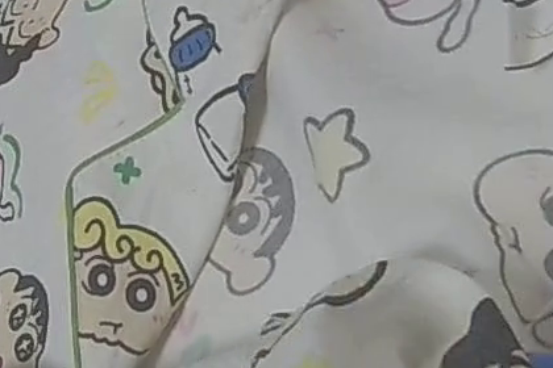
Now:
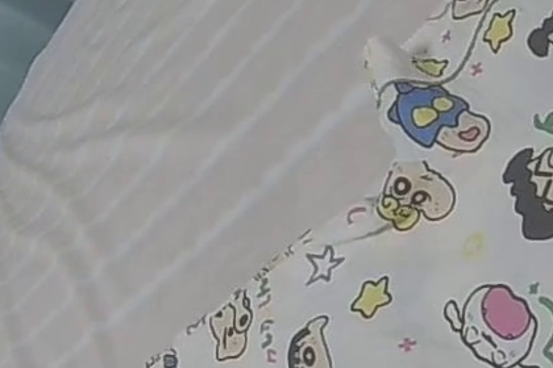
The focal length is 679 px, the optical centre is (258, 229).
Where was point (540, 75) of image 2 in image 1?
out of view
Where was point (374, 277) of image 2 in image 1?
out of view
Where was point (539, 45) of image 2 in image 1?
out of view
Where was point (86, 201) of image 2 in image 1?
out of view
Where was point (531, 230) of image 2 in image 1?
out of view
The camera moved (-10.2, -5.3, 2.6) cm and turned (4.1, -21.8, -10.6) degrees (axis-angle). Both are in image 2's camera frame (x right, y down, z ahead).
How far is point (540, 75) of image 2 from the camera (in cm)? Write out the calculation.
In image 1: out of view, so can't triangulate
Depth by eye ≈ 28.7 cm
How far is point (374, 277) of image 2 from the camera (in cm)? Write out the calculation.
In image 1: out of view, so can't triangulate
Depth by eye ≈ 34.1 cm
